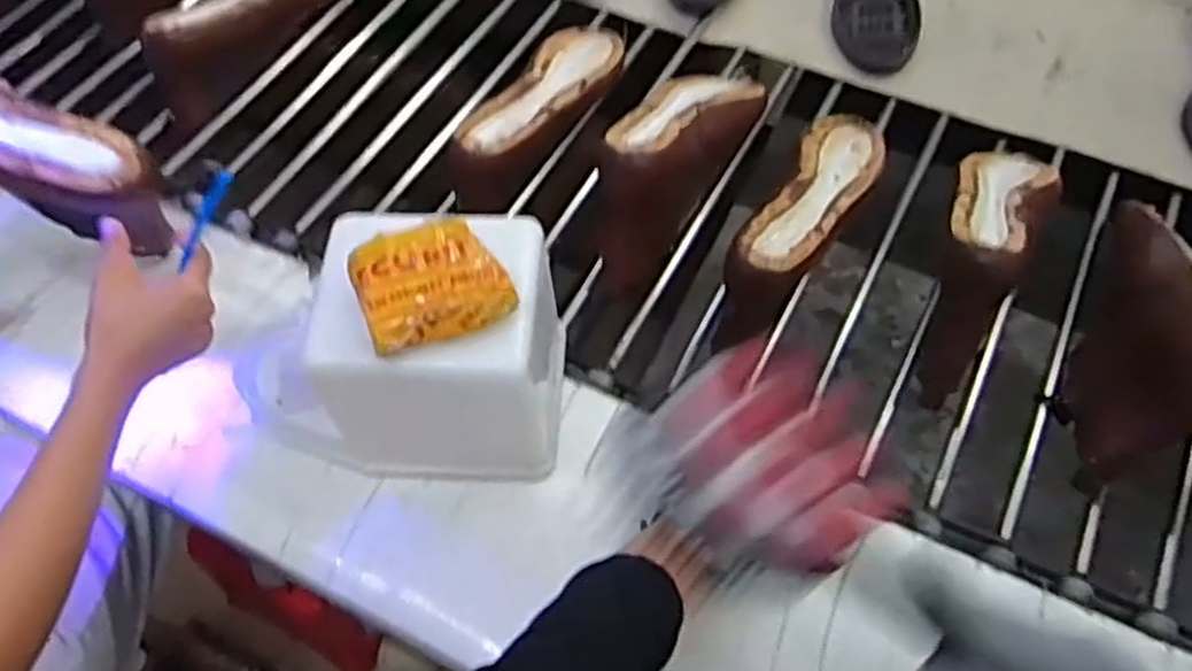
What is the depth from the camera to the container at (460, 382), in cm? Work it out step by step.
Edge pixels: (427, 215), (427, 474)
Real span across the line of sight ≈ 19.1 cm
Span in the image = 474 - 215 = 259 px
Focal length ≈ 830 px
Distance = focal length * real span / span in the image = 830 * 19.1 / 259 = 61.2 cm
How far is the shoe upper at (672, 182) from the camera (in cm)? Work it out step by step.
Edge pixels: (751, 78), (611, 290)
Real span across the line of sight ≈ 24.3 cm
Span in the image = sqrt((751 - 611)^2 + (290 - 78)^2) = 254 px
Distance = focal length * real span / span in the image = 830 * 24.3 / 254 = 79.4 cm
